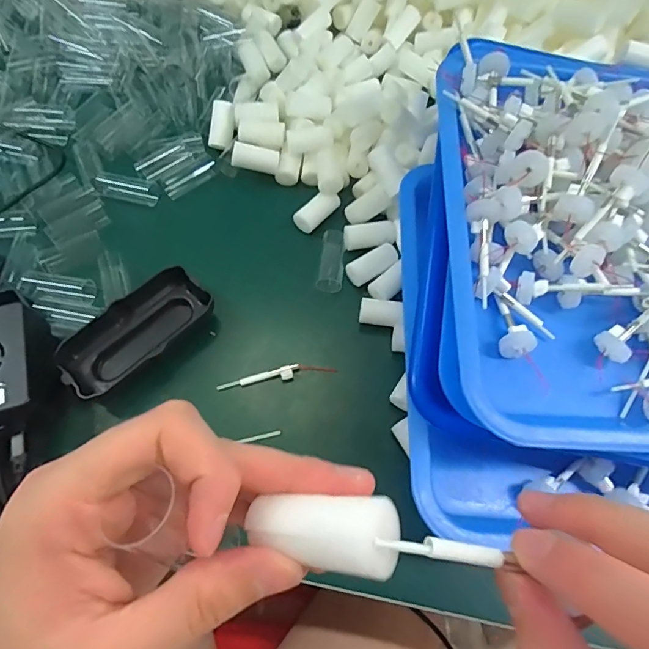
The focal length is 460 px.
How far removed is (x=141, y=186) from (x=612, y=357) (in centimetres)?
39.0

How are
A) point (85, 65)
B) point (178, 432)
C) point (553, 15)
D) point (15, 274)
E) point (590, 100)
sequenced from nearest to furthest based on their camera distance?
point (178, 432)
point (590, 100)
point (15, 274)
point (553, 15)
point (85, 65)

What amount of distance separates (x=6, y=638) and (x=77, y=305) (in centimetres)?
28.6

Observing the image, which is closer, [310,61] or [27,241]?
[27,241]

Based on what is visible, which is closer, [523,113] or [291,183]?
[523,113]

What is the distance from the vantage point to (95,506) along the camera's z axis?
121 millimetres

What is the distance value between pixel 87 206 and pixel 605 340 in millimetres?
407

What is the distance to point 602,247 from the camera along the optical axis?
278mm

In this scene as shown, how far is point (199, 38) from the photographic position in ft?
1.527

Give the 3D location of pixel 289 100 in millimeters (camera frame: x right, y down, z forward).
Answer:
(-33, -208, 423)

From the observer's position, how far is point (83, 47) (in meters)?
0.471

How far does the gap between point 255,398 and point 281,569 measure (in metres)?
0.213

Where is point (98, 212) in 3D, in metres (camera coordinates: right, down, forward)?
(-0.195, -0.097, 0.393)

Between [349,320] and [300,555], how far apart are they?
0.254m

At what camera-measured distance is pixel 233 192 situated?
1.374 ft

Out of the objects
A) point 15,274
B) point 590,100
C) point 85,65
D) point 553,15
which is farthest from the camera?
point 85,65

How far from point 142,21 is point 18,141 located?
0.186 metres

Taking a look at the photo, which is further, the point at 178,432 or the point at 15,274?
the point at 15,274

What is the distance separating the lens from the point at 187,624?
120 millimetres

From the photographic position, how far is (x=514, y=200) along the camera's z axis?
0.921 feet

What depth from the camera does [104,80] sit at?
459 millimetres

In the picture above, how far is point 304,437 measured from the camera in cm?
33.0

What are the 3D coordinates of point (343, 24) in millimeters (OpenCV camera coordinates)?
(20, -319, 485)
